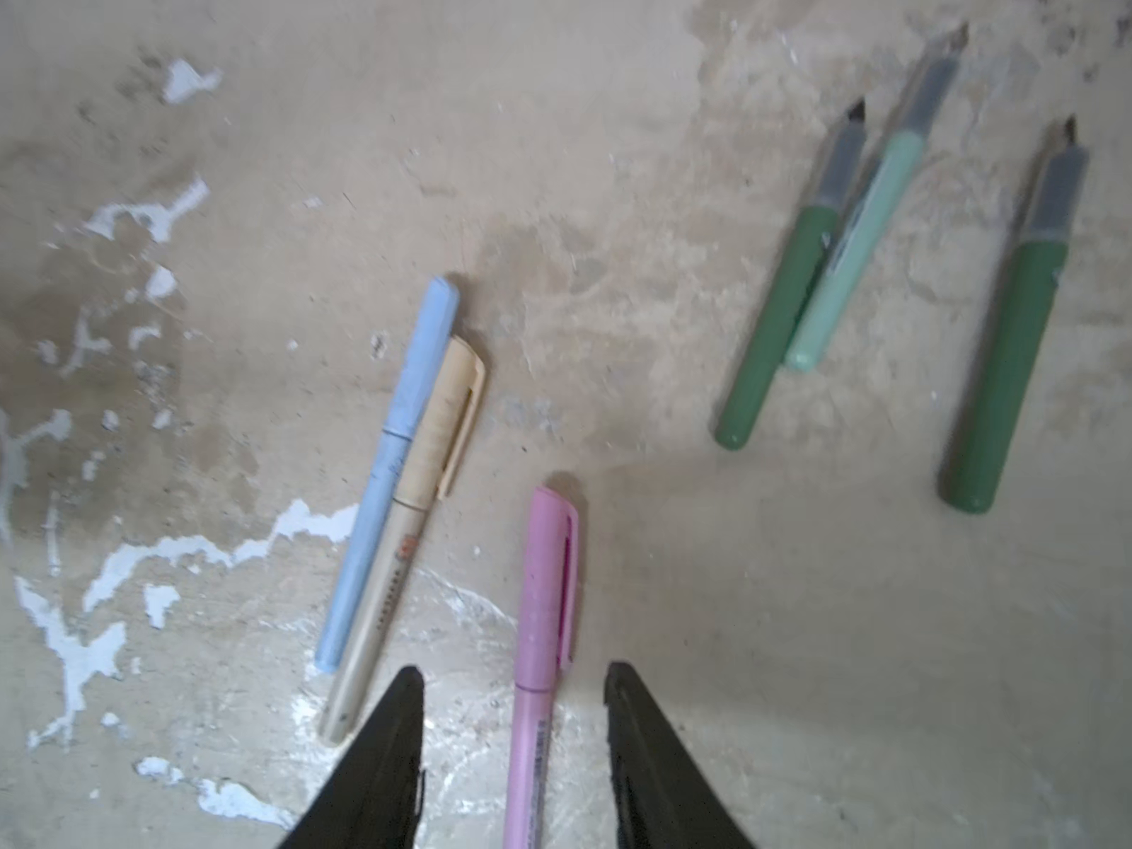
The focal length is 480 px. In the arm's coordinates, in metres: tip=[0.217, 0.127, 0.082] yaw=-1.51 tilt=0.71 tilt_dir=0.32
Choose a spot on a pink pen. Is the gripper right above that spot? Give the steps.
Pink pen: pixel (551, 538)
Where the gripper would land: (545, 635)
Offset right in the image ≈ 0.003 m
Offset up in the image ≈ 0.028 m
Image right, in the arm's axes = (cos(yaw), sin(yaw)) = (cos(-1.51), sin(-1.51)) = (0.061, -0.998)
Image up, in the arm's axes = (-sin(yaw), cos(yaw)) = (0.998, 0.061)
Move = offset right * image right + offset up * image up = 0.003 * (0.061, -0.998) + 0.028 * (0.998, 0.061) = (0.028, -0.001) m
Target = tip + move = (0.217, 0.127) + (0.028, -0.001) = (0.245, 0.126) m
Length of the move = sqrt(0.028^2 + (-0.001)^2) = 0.028 m
Lined up (within 0.02 m)? 0.028 >= 0.02, so no
